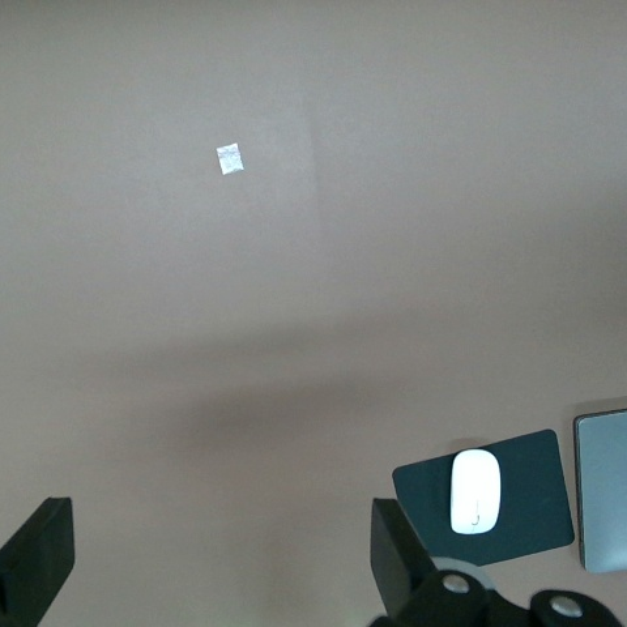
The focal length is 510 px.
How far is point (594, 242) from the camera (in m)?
0.57
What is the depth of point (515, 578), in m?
0.65
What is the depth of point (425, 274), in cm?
58.2
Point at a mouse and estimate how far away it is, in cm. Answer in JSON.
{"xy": [476, 470], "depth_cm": 61.0}
